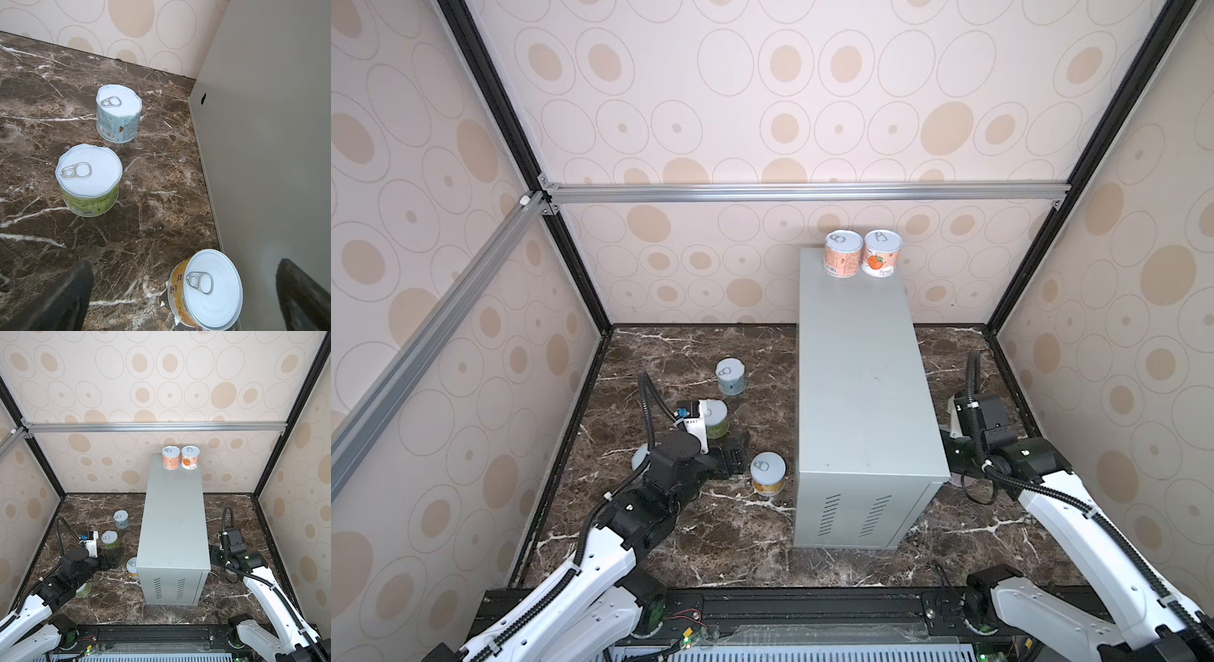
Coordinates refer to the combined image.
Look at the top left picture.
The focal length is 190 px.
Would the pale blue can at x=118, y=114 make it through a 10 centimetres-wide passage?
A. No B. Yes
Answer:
B.
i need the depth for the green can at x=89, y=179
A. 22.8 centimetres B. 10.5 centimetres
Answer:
A.
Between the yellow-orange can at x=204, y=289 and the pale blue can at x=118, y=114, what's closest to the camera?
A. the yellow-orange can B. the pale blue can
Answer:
A.
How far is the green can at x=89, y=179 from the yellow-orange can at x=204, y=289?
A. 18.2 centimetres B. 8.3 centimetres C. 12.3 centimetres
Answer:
A.
